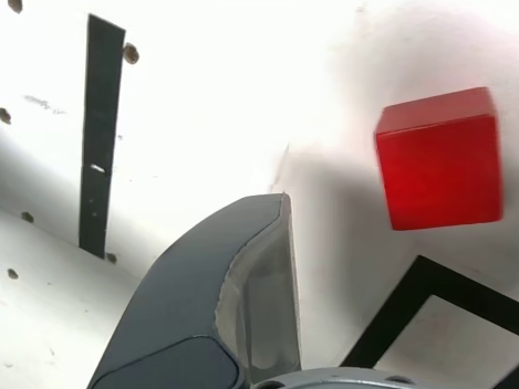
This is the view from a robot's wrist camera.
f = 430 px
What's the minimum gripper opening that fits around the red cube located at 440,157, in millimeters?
39 millimetres
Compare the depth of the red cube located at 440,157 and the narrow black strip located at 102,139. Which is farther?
The narrow black strip
